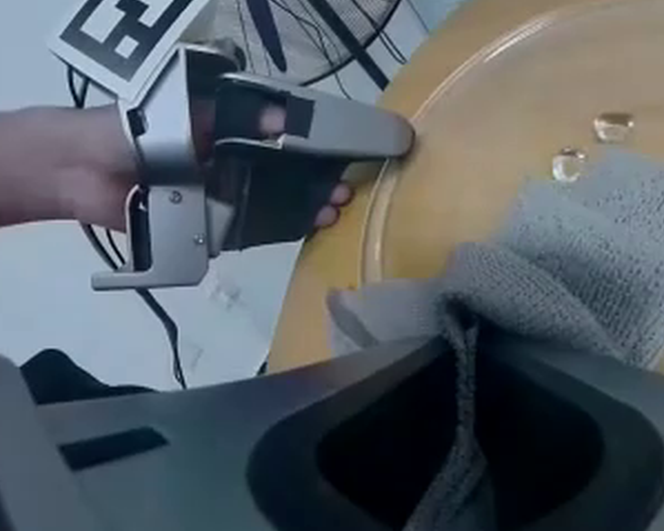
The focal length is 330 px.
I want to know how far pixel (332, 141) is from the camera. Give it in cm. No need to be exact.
16 cm.
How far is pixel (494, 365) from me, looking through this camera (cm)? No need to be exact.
9 cm.
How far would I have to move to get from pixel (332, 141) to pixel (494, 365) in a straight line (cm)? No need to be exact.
13 cm.
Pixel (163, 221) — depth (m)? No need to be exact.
0.17 m.
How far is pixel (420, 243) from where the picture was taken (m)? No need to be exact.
0.16 m.
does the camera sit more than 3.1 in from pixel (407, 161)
Yes.
